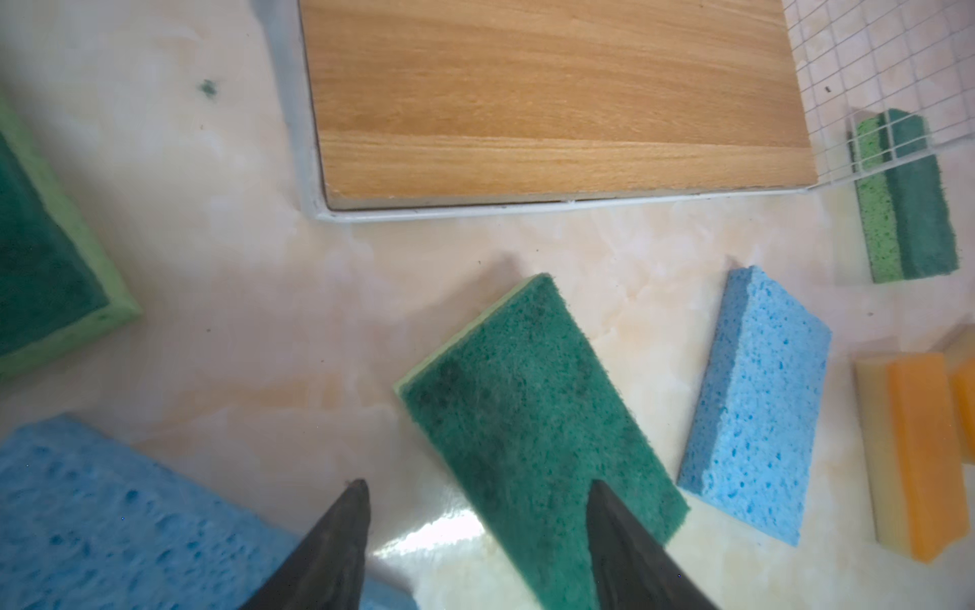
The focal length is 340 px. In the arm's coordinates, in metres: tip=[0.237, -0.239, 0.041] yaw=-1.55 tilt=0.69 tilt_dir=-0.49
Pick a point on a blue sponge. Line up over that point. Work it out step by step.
Blue sponge: at (749, 446)
Spot straight below the gripper: (453, 481)
Offset right in the image ≈ 0.159 m
Offset up in the image ≈ -0.007 m (measured in the arm's xy plane; from this camera angle, the point appears above the landing spot)
Image right, in the arm's axes = (cos(yaw), sin(yaw)) = (cos(-1.55), sin(-1.55)) = (0.021, -1.000)
Image up, in the arm's axes = (-sin(yaw), cos(yaw)) = (1.000, 0.021)
Move = offset right * image right + offset up * image up = 0.159 * (0.021, -1.000) + (-0.007) * (1.000, 0.021) = (-0.004, -0.159) m
New position = tip + move = (0.237, -0.239) + (-0.004, -0.159) = (0.233, -0.398) m
Length of the move = sqrt((-0.004)^2 + (-0.159)^2) = 0.159 m
Already lined up (within 0.02 m)? 0.159 >= 0.02, so no
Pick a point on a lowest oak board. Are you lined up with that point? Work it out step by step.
Lowest oak board: at (489, 100)
Spot straight below the gripper: (453, 481)
Offset right in the image ≈ 0.017 m
Offset up in the image ≈ 0.131 m
Image right, in the arm's axes = (cos(yaw), sin(yaw)) = (cos(-1.55), sin(-1.55)) = (0.021, -1.000)
Image up, in the arm's axes = (-sin(yaw), cos(yaw)) = (1.000, 0.021)
Move = offset right * image right + offset up * image up = 0.017 * (0.021, -1.000) + 0.131 * (1.000, 0.021) = (0.131, -0.014) m
New position = tip + move = (0.237, -0.239) + (0.131, -0.014) = (0.368, -0.253) m
Length of the move = sqrt(0.131^2 + (-0.014)^2) = 0.132 m
Lined up (within 0.02 m)? 0.132 >= 0.02, so no
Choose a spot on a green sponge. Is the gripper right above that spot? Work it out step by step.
Green sponge: at (512, 401)
Spot straight below the gripper: (453, 481)
Offset right in the image ≈ 0.021 m
Offset up in the image ≈ 0.023 m
Image right, in the arm's axes = (cos(yaw), sin(yaw)) = (cos(-1.55), sin(-1.55)) = (0.021, -1.000)
Image up, in the arm's axes = (-sin(yaw), cos(yaw)) = (1.000, 0.021)
Move = offset right * image right + offset up * image up = 0.021 * (0.021, -1.000) + 0.023 * (1.000, 0.021) = (0.023, -0.021) m
New position = tip + move = (0.237, -0.239) + (0.023, -0.021) = (0.260, -0.260) m
Length of the move = sqrt(0.023^2 + (-0.021)^2) = 0.031 m
Lined up (within 0.02 m)? 0.031 >= 0.02, so no
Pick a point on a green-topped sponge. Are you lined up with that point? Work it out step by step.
Green-topped sponge: at (79, 284)
Spot straight below the gripper: (453, 481)
Offset right in the image ≈ -0.095 m
Offset up in the image ≈ 0.055 m
Image right, in the arm's axes = (cos(yaw), sin(yaw)) = (cos(-1.55), sin(-1.55)) = (0.021, -1.000)
Image up, in the arm's axes = (-sin(yaw), cos(yaw)) = (1.000, 0.021)
Move = offset right * image right + offset up * image up = -0.095 * (0.021, -1.000) + 0.055 * (1.000, 0.021) = (0.053, 0.096) m
New position = tip + move = (0.237, -0.239) + (0.053, 0.096) = (0.290, -0.143) m
Length of the move = sqrt(0.053^2 + 0.096^2) = 0.110 m
Lined up (within 0.02 m)? 0.110 >= 0.02, so no
